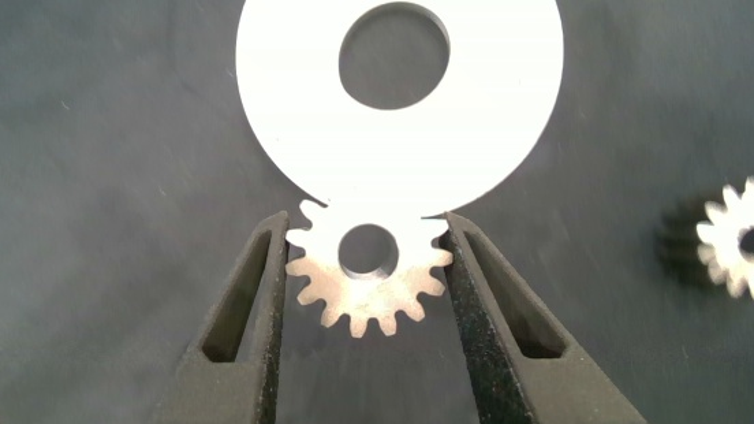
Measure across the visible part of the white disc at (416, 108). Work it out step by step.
Actual size ≈ 13.4 cm
Edge pixels: (245, 108), (552, 108)
Apparent size = 552 - 245 = 307 px
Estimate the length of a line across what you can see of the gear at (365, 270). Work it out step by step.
Actual size ≈ 3.2 cm
Edge pixels: (354, 337), (375, 211)
Apparent size = √((375 - 354)² + (337 - 211)²) = 128 px
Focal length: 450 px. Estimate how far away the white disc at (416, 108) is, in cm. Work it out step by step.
Depth = focal length · actual size / apparent size = 450 · 13.4 / 307 = 19.6 cm
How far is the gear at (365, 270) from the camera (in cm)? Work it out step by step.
Depth = focal length · actual size / apparent size = 450 · 3.2 / 128 = 11.2 cm
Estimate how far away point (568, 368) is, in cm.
7.3
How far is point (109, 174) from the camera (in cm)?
21.8
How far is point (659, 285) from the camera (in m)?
0.19
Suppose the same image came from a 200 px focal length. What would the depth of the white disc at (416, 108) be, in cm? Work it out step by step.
Depth = focal length · actual size / apparent size = 200 · 13.4 / 307 = 8.7 cm
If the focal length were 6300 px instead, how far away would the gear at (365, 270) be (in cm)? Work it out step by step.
Depth = focal length · actual size / apparent size = 6300 · 3.2 / 128 = 157.5 cm
